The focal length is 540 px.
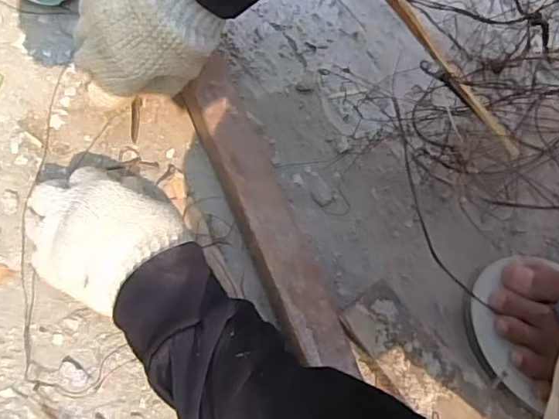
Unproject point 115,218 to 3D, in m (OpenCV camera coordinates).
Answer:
(-0.104, 0.006, 0.341)

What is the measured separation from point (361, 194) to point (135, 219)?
0.19 meters

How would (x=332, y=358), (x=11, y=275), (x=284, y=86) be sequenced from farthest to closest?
(x=284, y=86), (x=11, y=275), (x=332, y=358)

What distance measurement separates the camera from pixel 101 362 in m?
0.40

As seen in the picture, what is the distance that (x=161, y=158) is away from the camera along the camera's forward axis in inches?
17.26

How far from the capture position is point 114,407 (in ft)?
1.28

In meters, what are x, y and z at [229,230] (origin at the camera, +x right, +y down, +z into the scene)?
(-0.038, 0.016, 0.410)

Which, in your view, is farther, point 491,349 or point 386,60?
point 386,60

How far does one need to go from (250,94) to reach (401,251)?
179 mm

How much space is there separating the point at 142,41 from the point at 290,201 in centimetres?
17.0

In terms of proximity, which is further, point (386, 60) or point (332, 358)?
point (386, 60)

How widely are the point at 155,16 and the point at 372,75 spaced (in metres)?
0.21

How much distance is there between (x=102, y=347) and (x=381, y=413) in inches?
9.37

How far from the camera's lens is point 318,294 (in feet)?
1.27

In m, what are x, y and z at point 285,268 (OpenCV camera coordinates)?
(0.004, 0.042, 0.386)

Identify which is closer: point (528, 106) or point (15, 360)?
point (15, 360)

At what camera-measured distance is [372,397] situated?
25.8 centimetres

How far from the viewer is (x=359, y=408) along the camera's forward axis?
247mm

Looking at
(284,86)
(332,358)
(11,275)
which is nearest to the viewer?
(332,358)

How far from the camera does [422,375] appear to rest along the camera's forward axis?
36.7cm

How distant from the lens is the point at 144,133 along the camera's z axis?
1.451 feet

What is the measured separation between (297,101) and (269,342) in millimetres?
228

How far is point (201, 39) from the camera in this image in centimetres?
35.0
